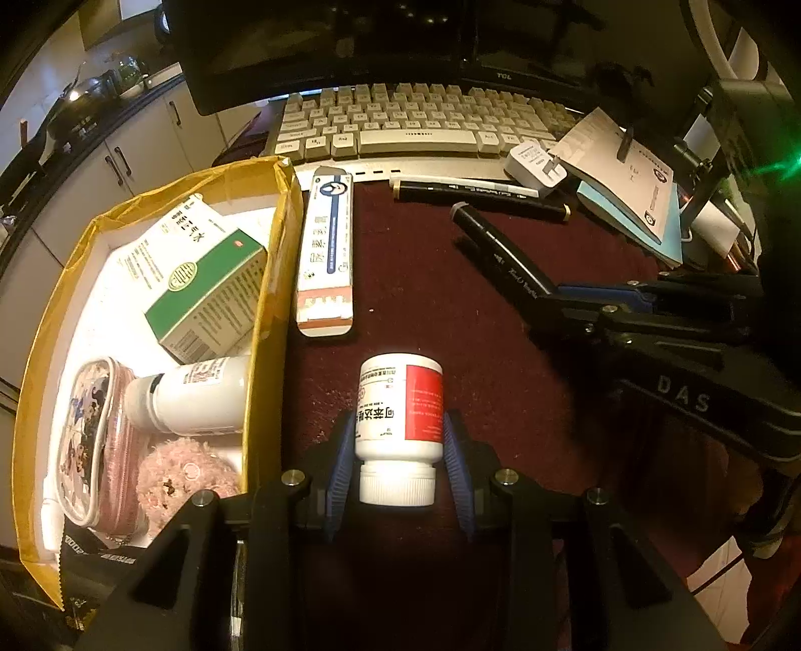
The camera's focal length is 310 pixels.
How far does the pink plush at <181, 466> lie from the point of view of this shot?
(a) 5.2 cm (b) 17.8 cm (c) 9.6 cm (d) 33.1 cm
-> c
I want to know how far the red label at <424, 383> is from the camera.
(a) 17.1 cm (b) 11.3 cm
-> b
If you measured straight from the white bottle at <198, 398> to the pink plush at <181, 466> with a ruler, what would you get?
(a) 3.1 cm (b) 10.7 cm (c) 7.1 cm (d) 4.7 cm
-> a
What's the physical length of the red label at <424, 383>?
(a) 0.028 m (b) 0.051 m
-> a
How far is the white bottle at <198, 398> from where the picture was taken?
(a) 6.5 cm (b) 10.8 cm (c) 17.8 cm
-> b
